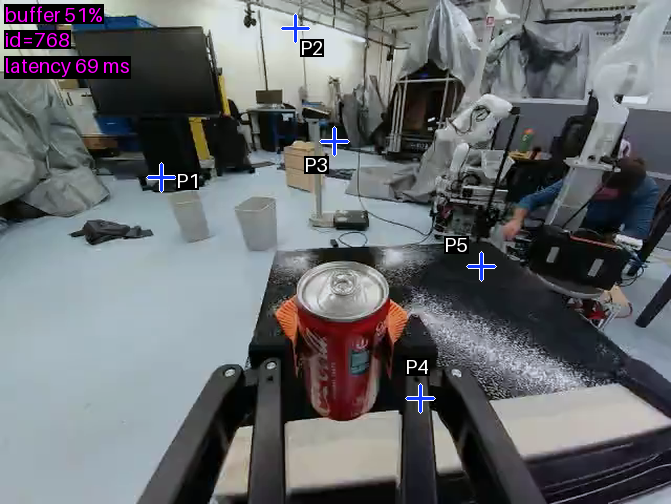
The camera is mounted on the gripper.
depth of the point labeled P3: 7.4m.
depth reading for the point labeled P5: 0.5m.
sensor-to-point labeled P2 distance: 6.1m.
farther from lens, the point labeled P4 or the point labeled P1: The point labeled P1.
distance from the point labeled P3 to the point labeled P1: 5.1m.
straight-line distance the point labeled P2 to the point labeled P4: 8.5m.
